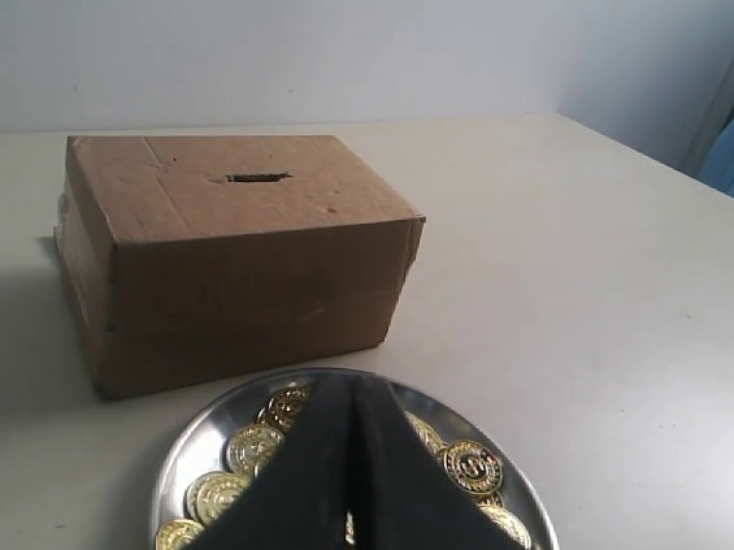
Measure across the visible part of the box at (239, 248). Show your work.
Actual size ≈ 16.6 cm
Edges: (239, 137), (239, 372)
Size in pixels = 372 - 137 = 235 px
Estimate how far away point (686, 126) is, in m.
1.47
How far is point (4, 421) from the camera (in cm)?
33.6
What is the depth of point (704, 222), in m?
0.82
